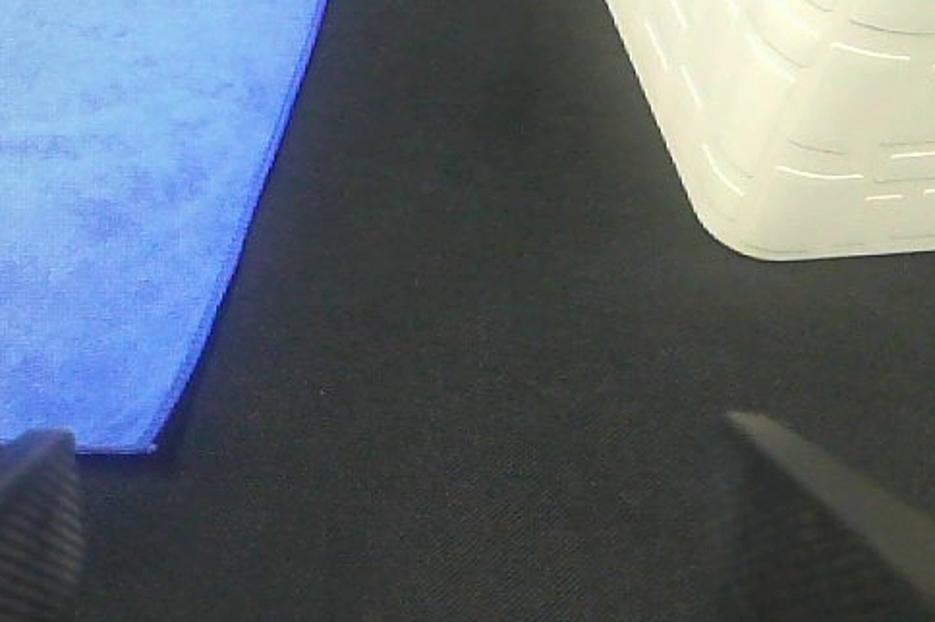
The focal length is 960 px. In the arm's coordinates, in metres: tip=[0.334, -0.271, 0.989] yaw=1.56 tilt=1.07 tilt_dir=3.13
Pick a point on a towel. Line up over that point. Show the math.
Towel: pixel (39, 140)
Going straight down, the gripper lands: below the picture
Offset right in the picture ≈ -0.148 m
Offset up in the picture ≈ 0.265 m
Picture right, in the arm's axes = (cos(yaw), sin(yaw)) = (cos(1.56), sin(1.56)) = (0.011, 1.000)
Picture up, in the arm's axes = (-sin(yaw), cos(yaw)) = (-1.000, 0.011)
Move = offset right × picture right + offset up × picture up = -0.148 × (0.011, 1.000) + 0.265 × (-1.000, 0.011) = (-0.267, -0.145) m
New position = tip + move = (0.334, -0.271) + (-0.267, -0.145) = (0.067, -0.416) m
Distance to move = √((-0.267)² + (-0.145)²) = 0.304 m
Lined up before moving (within 0.02 m)? 0.304 ≥ 0.02, so no
